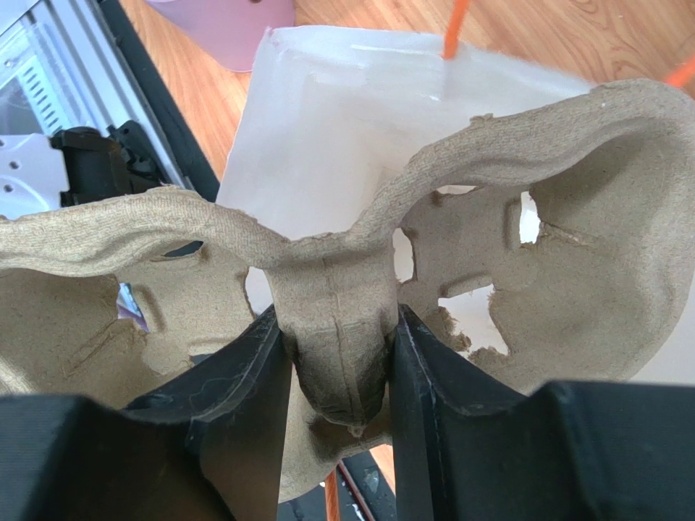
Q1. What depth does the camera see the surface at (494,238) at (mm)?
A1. 158 mm

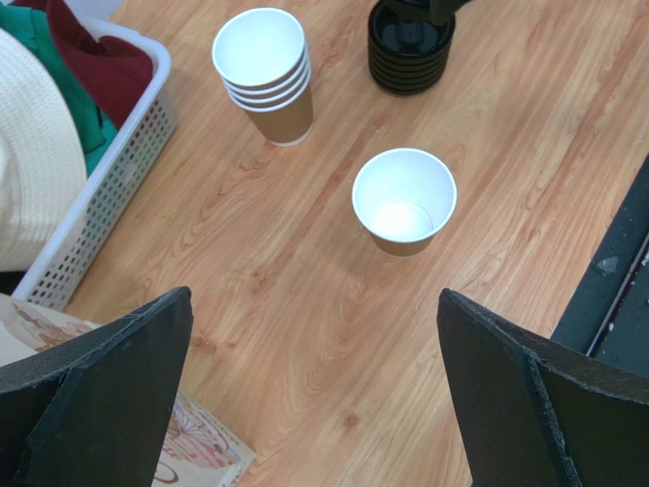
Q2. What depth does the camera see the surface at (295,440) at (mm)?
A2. 415 mm

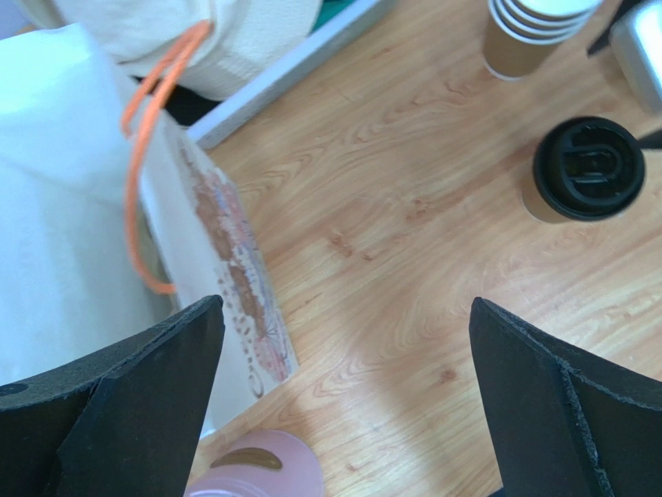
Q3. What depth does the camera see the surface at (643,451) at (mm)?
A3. 59 mm

